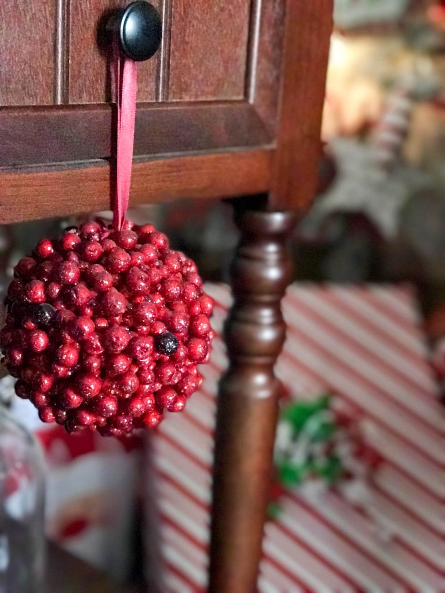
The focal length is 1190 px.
Prompt: How much distance separates the camera from the ribbon loop in centimetres?
Response: 66.6 cm

Prompt: I need the length of the ribbon loop. Measure in centimetres.
Response: 10.5 cm

Prompt: Wider than 2 cm? I mean the ribbon loop.
Response: No

